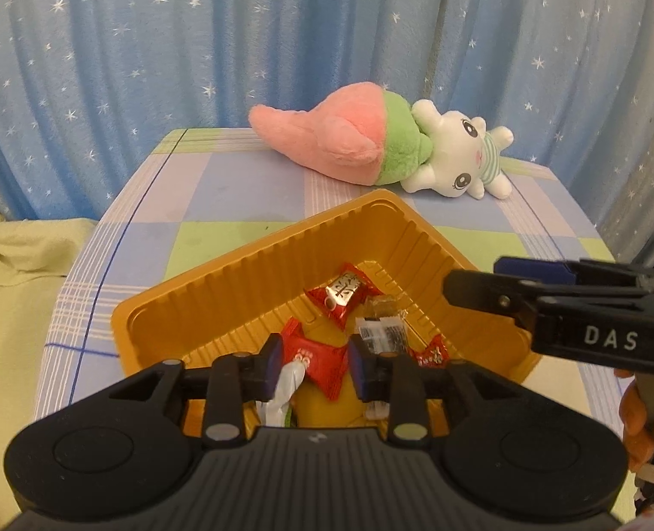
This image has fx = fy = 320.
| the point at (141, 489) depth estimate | 3.8 centimetres |
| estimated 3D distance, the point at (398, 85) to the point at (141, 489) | 58.7 centimetres |
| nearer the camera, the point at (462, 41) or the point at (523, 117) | the point at (462, 41) |
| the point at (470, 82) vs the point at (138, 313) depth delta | 33.8 centimetres |
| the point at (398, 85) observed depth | 48.3 centimetres |
